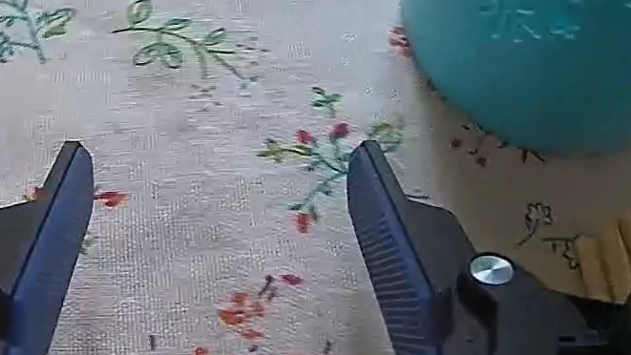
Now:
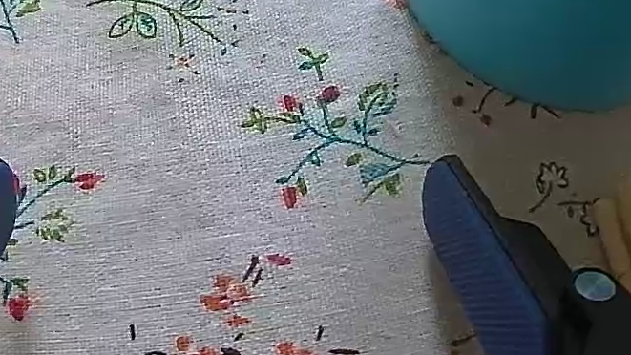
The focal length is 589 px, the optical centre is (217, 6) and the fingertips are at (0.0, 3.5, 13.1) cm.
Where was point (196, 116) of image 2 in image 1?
[216, 144]
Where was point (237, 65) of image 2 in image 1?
[255, 99]
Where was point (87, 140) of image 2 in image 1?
[112, 160]
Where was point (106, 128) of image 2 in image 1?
[130, 150]
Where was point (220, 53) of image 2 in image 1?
[240, 87]
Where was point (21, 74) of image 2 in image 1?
[47, 93]
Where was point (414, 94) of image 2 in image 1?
[417, 135]
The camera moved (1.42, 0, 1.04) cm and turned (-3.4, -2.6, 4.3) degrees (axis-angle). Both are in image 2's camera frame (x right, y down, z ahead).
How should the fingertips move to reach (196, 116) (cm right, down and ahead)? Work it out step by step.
In image 1: (216, 144)
Lens distortion: small
Without the rotation = (216, 144) rotated by (3.4, 2.6, -4.3) degrees = (252, 106)
Disparity in x = 252 - 196 = 56 px
Pixels from centre = 252 - 217 = 35 px
Depth = (focal length · move right - pixels from centre · move ahead) / disparity = (589 · 1.42 - 35 · 1.04) / 56 = (836.38 - 36.4) / 56 = 799.98 / 56 = 14.3 cm
Right of the camera = (x - centre x) · depth / focal length = (196 - 217) · 14.3 / 589 = -0.5 cm
Down from the camera = (y - centre y) · depth / focal length = (116 - 6) · 14.3 / 589 = 2.7 cm
Offset = (right, down, depth) - fingertips = (-0.5, 2.7, 14.3) - (0.0, 3.5, 13.1) = (-0.5, -0.8, 1.2) cm
Would closing now pinch that exact spot? maybe
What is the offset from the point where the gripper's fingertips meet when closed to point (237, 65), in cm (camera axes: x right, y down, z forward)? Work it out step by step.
In image 1: (255, 99)
Lens distortion: small
Without the rotation = (255, 99) rotated by (3.4, 2.6, -4.3) degrees = (287, 60)
Disparity in x = 287 - 237 = 50 px
Pixels from centre = 287 - 217 = 70 px
Depth = (focal length · move right - pixels from centre · move ahead) / disparity = (589 · 1.42 - 70 · 1.04) / 50 = (836.38 - 72.8) / 50 = 763.58 / 50 = 15.3 cm
Right of the camera = (x - centre x) · depth / focal length = (237 - 217) · 15.3 / 589 = 0.5 cm
Down from the camera = (y - centre y) · depth / focal length = (65 - 6) · 15.3 / 589 = 1.5 cm
Offset = (right, down, depth) - fingertips = (0.5, 1.5, 15.3) - (0.0, 3.5, 13.1) = (0.5, -2.0, 2.2) cm
Would closing now pinch that exact spot? no
